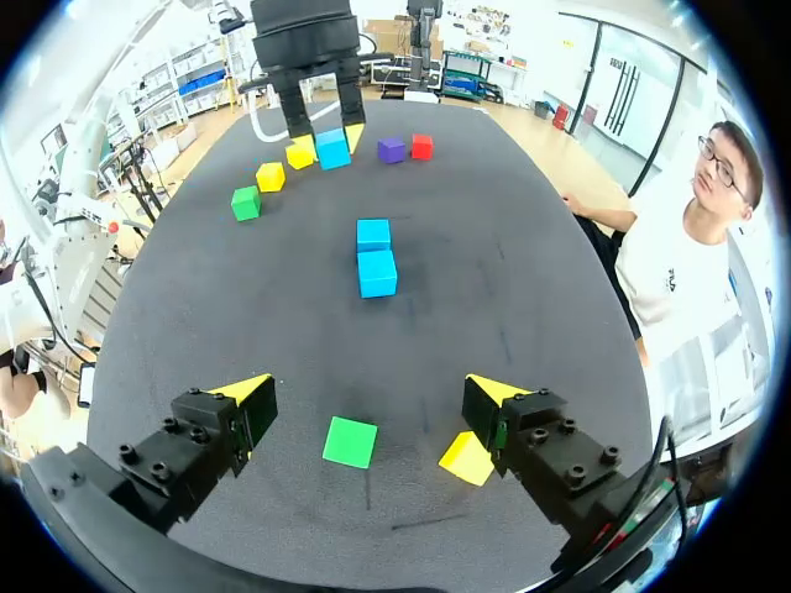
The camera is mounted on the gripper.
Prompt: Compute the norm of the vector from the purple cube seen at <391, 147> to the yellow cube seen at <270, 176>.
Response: 175 mm

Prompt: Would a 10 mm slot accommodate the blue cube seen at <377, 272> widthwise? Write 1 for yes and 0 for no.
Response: 0

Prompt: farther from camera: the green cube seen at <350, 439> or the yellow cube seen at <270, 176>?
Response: the yellow cube

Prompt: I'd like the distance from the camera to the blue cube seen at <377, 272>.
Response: 216 mm

